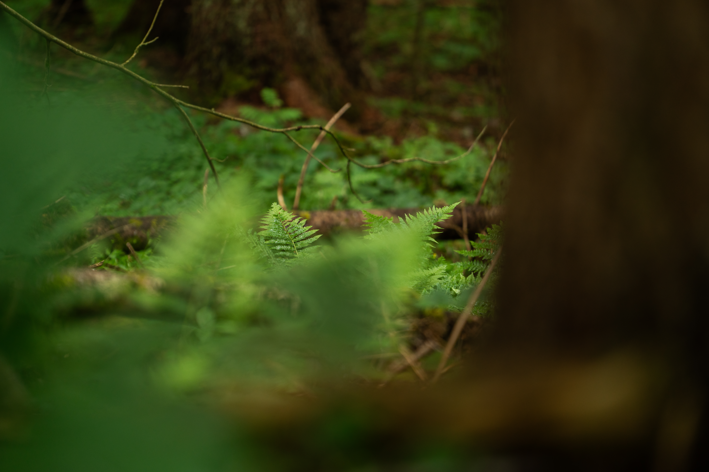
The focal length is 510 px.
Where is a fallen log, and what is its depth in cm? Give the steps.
Location: (316, 219)
Edges: (86, 230), (500, 216)
Size in pixels = sqrt((500 - 86)**2 + (230 - 216)**2) = 414 px
Actual size ~ 185.9 cm
Distance from the camera = focal length * actual size / size in pixels = 510 * 185.9 / 414 = 229.0 cm
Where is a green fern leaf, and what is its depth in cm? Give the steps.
Location: (286, 234)
Edges: (263, 217), (310, 253)
Size in pixels = sqrt((310 - 263)**2 + (253 - 217)**2) = 59 px
Actual size ~ 17.3 cm
Distance from the camera = focal length * actual size / size in pixels = 510 * 17.3 / 59 = 149.5 cm
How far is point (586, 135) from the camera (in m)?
0.995
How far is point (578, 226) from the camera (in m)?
1.002
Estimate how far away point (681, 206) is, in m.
0.942
